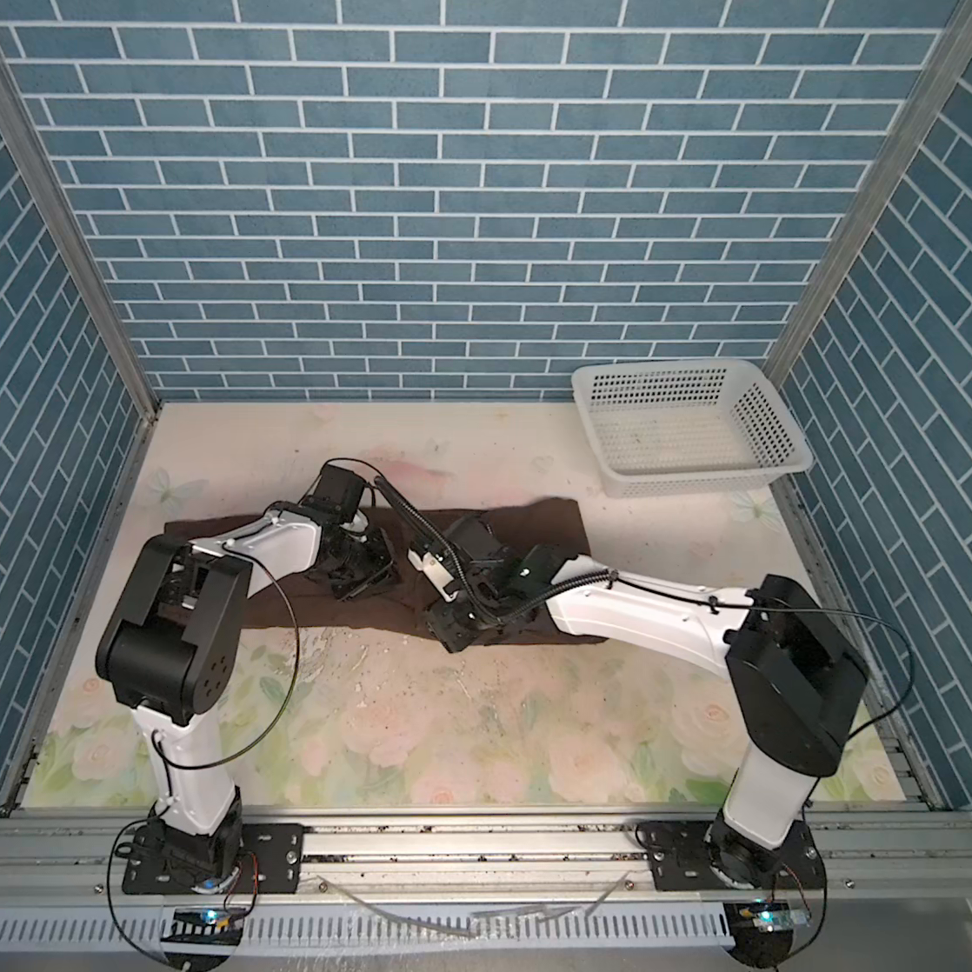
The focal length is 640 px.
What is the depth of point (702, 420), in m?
1.213
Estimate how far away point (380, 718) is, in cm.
86.1
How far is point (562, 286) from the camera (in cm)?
107.3
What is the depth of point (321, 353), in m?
1.186
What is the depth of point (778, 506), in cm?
110.4
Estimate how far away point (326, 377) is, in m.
1.232
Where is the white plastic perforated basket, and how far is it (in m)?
(664, 428), 1.200 m
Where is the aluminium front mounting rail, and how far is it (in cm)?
(66, 860), 76.6 cm
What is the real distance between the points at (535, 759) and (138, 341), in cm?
95.6
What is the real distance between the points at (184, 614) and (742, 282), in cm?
103.6
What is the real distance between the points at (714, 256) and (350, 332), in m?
0.621
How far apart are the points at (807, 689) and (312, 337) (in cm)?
92.5
